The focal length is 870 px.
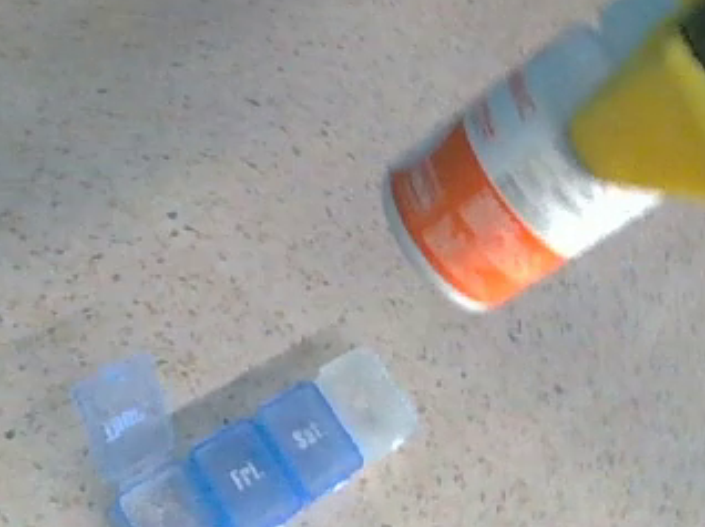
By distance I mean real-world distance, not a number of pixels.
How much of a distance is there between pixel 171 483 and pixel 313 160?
172mm

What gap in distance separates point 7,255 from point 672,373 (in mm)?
312

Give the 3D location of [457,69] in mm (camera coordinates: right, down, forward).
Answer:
(60, -110, 481)

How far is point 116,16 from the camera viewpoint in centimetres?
41.3

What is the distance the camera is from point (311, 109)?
42.9cm

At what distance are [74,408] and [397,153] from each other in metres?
0.199

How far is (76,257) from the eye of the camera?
13.80 inches

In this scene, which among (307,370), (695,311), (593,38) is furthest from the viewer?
(695,311)

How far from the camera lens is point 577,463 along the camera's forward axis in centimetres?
38.7

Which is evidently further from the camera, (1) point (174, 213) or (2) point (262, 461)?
(1) point (174, 213)

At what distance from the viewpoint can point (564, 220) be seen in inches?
7.47

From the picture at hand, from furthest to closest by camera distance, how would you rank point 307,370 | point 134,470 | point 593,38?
point 307,370
point 134,470
point 593,38

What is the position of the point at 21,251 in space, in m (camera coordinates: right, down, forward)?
(-0.130, -0.005, 0.344)

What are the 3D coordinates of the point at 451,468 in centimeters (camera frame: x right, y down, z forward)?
(4.1, 8.4, 36.5)

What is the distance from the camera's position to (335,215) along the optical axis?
405 millimetres

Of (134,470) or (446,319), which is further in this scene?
(446,319)

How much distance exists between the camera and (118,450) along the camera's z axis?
29.5cm

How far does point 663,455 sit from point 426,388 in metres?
0.121

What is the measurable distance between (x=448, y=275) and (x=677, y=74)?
76mm

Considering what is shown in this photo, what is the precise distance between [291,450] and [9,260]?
0.434 ft

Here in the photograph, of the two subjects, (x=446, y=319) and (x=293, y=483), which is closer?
(x=293, y=483)

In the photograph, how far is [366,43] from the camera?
1.526 feet

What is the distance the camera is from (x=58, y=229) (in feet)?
1.161
